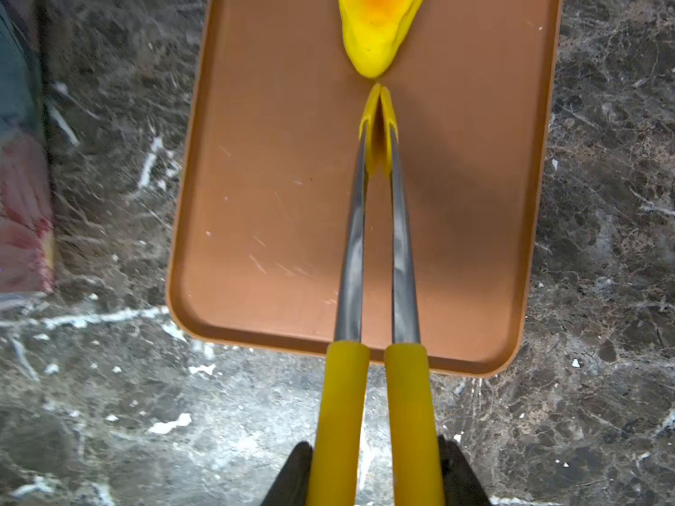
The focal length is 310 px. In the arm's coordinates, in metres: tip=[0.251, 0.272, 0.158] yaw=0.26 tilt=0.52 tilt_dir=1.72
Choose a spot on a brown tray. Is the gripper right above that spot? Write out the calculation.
Brown tray: pixel (280, 95)
Where the gripper would land: (373, 454)
Error right in the image ≈ -0.065 m
Error up in the image ≈ 0.192 m
Image right, in the arm's axes = (cos(yaw), sin(yaw)) = (cos(0.26), sin(0.26)) = (0.966, 0.257)
Image up, in the arm's axes = (-sin(yaw), cos(yaw)) = (-0.257, 0.966)
Move = error right * image right + error up * image up = -0.065 * (0.966, 0.257) + 0.192 * (-0.257, 0.966) = (-0.112, 0.169) m
Goal = tip + move = (0.251, 0.272) + (-0.112, 0.169) = (0.139, 0.441) m
Distance to move = sqrt((-0.112)^2 + 0.169^2) = 0.203 m
Lined up (within 0.02 m)? 0.203 >= 0.02, so no
